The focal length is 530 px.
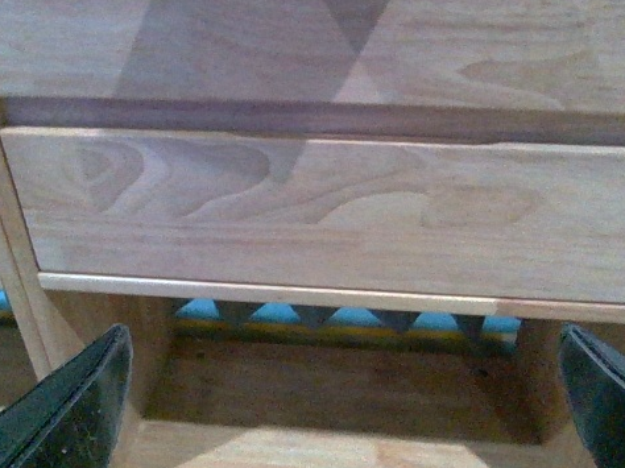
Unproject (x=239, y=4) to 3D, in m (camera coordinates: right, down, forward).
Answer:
(-0.046, -0.143, 0.322)

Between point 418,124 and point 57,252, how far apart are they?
32.1 cm

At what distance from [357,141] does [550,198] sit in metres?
0.148

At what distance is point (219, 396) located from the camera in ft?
2.691

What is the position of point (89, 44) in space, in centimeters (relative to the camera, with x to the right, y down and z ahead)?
(-14.9, -12.7, 34.3)

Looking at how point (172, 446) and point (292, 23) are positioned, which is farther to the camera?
point (172, 446)

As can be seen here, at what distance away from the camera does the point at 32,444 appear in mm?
68

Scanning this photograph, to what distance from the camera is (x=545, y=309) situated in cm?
44.0

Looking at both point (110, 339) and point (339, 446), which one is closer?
point (110, 339)

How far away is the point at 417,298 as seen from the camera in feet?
1.465

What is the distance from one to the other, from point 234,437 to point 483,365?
0.421 metres

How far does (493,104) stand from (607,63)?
7.0 centimetres

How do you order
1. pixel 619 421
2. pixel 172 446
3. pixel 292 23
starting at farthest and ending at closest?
pixel 172 446 > pixel 292 23 > pixel 619 421

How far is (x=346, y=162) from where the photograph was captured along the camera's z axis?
38.2cm

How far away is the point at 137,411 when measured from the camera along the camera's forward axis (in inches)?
30.05

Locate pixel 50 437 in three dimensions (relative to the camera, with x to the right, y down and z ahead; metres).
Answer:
(-0.037, 0.028, 0.072)

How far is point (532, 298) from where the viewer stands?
0.439 meters

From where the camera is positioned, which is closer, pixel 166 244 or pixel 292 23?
pixel 292 23

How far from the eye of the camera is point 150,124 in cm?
38.2

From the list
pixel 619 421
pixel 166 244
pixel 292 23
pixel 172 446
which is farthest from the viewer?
pixel 172 446

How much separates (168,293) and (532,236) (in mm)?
306

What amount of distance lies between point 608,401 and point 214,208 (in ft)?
1.152

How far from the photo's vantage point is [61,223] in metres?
0.432
